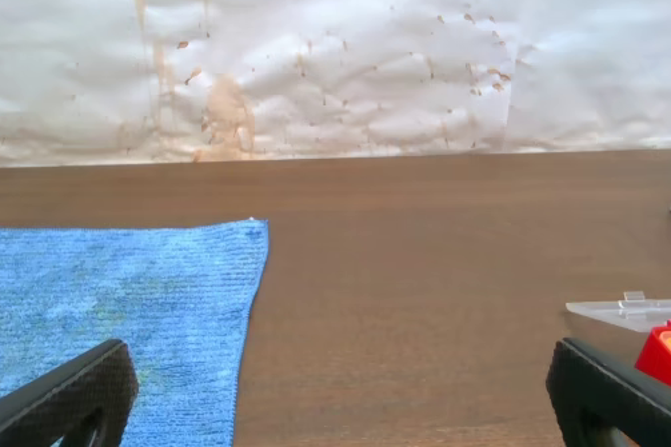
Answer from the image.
To be in line with the cloth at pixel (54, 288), the fingertips should slide 25.7 cm to the left.
The fingertips would draw even with the cloth after a forward move of 21.8 cm.
